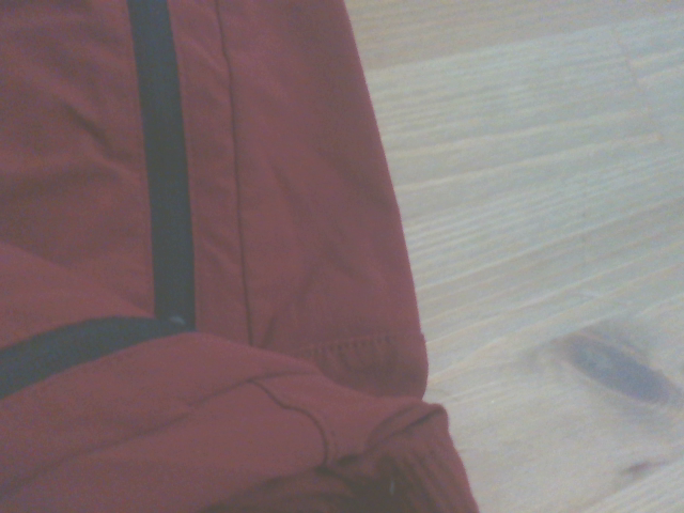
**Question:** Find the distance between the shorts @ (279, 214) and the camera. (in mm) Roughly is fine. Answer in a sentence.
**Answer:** The range from the camera to the shorts @ (279, 214) is 189mm.

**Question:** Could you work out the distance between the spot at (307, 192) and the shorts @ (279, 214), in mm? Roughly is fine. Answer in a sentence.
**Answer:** A string stretched from the spot at (307, 192) to the shorts @ (279, 214) would measure 11mm.

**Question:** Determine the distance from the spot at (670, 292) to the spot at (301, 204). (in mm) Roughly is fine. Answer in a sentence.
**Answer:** As the crow flies, the spot at (670, 292) to the spot at (301, 204) is 128mm.

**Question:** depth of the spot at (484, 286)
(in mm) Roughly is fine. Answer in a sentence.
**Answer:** The spot at (484, 286) sits 199mm from the camera.

